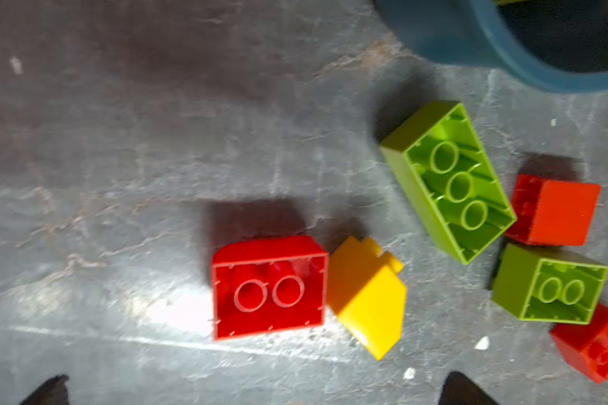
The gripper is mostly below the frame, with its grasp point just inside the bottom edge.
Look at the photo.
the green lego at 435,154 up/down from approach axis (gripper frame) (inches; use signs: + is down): -0.9
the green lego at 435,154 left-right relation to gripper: right
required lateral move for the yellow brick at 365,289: right
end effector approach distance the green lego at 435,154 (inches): 3.6
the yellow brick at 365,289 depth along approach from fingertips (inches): 2.2
